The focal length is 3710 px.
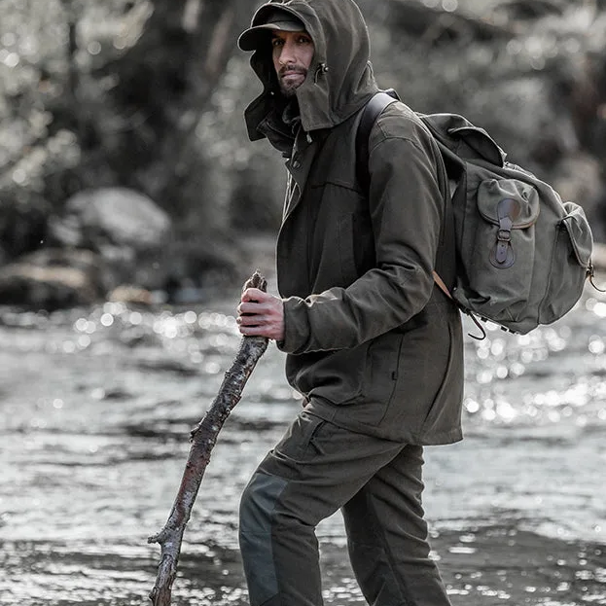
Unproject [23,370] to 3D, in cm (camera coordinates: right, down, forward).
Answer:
(-203, 49, 2693)

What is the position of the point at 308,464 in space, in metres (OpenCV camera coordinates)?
(0.01, 0.40, 9.25)

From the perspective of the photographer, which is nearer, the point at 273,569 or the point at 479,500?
the point at 273,569

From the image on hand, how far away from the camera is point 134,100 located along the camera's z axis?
42.4 metres

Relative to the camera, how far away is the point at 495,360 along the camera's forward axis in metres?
28.8

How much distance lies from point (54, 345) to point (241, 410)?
6.73 meters

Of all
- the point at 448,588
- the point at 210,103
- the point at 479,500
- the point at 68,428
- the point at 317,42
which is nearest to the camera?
the point at 317,42

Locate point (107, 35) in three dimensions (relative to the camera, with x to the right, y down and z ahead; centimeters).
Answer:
(-231, -315, 4378)

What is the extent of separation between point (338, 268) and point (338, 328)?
50cm

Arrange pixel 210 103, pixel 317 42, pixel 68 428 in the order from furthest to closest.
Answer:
pixel 210 103
pixel 68 428
pixel 317 42

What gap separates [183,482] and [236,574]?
16.2ft

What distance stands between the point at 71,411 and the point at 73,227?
16.5m

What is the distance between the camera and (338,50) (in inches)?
362

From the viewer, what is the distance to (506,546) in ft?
50.1

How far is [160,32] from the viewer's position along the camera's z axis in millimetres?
42120

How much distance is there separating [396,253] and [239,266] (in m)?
30.7

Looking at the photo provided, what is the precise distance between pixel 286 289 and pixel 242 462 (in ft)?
32.4

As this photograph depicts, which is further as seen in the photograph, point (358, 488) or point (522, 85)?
point (522, 85)

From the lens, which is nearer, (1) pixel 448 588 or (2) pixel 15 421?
(1) pixel 448 588

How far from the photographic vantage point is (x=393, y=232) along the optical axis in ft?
29.3

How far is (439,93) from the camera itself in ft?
167

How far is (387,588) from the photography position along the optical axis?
9848mm

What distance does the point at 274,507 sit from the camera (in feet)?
30.5
